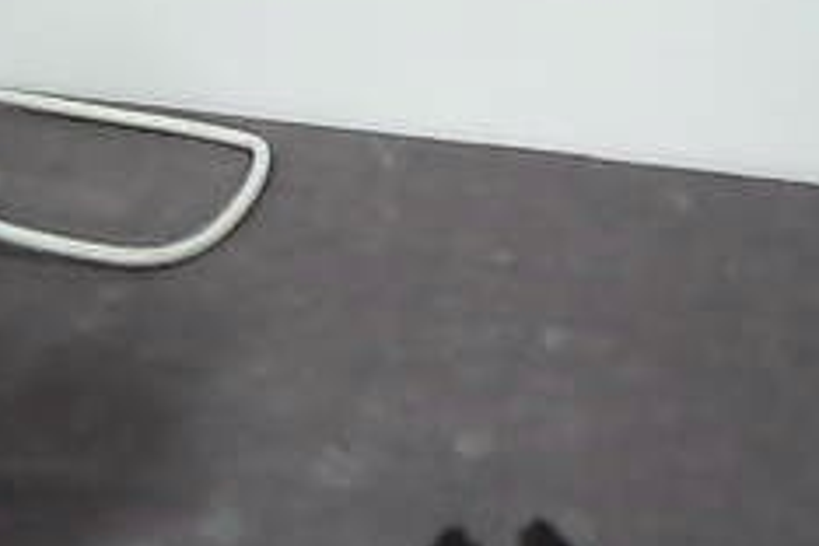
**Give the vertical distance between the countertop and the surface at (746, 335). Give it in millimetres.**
0

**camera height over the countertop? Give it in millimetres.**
266

